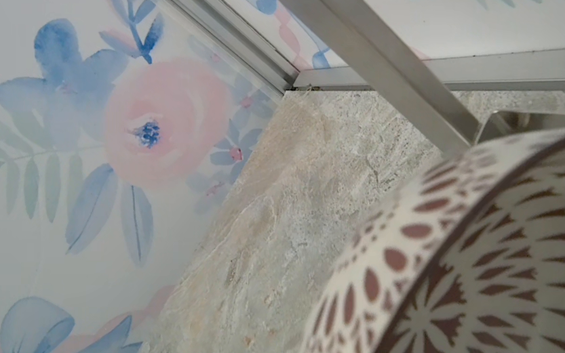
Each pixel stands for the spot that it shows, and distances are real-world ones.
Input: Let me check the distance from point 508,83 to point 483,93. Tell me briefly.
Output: Around 1.5 centimetres.
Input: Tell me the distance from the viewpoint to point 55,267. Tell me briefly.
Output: Somewhere near 48.0 centimetres.
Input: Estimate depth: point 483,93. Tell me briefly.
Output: Somewhere near 26.7 centimetres.
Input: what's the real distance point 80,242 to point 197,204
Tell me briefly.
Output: I'd say 12.3 centimetres.
